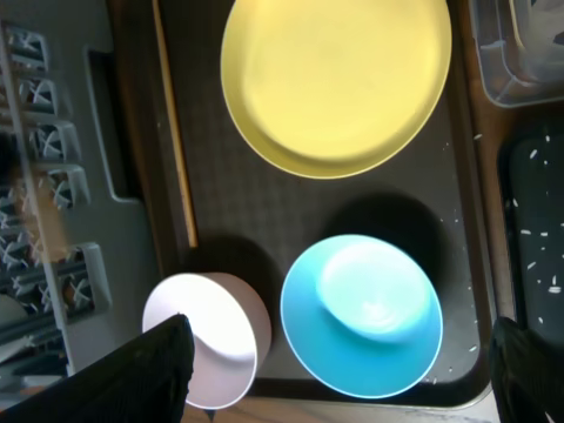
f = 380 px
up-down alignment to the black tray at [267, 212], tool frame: 2.8 inches down
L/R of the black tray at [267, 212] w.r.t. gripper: Left
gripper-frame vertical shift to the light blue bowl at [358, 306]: 5.2 inches down
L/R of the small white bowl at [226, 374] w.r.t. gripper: Left
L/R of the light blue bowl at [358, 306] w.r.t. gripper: Right
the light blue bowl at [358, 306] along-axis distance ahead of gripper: 7.2 inches
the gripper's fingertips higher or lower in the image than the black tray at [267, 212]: Lower
